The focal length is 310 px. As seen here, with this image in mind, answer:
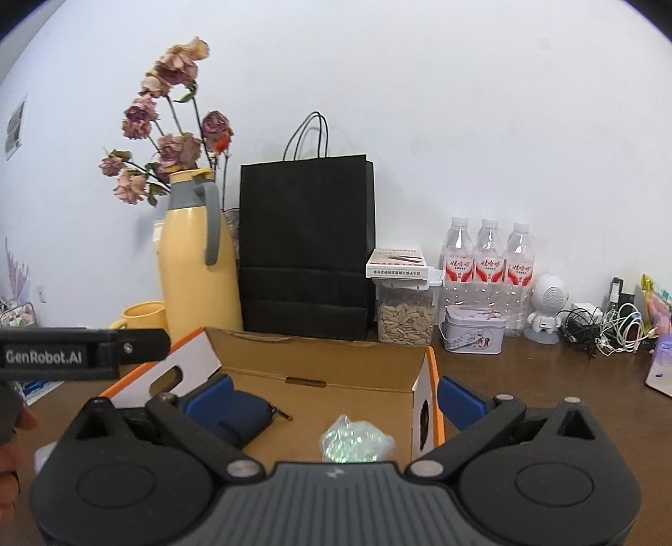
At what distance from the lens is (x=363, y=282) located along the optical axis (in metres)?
0.538

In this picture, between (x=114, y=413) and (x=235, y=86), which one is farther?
(x=235, y=86)

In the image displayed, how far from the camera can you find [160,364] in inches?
13.55

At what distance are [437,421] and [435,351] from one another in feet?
0.980

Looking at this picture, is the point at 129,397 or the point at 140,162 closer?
the point at 129,397

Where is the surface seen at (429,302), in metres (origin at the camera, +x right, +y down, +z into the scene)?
(0.157, -0.002, 0.510)

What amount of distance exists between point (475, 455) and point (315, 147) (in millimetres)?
653

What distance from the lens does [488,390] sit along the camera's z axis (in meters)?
0.397

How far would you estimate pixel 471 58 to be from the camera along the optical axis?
45.6cm

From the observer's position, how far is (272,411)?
34.4cm

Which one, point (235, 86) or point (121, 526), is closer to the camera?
point (121, 526)

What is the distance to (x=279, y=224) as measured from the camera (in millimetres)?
559

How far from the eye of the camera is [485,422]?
0.242 feet

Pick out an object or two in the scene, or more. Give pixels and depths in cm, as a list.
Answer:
- greenish shine (355,439): 24.1 cm

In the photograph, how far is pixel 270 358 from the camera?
17.11 inches

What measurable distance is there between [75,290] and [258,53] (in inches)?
43.85

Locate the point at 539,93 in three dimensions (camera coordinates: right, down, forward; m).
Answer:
(0.429, -0.442, 0.440)

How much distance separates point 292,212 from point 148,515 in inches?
21.63
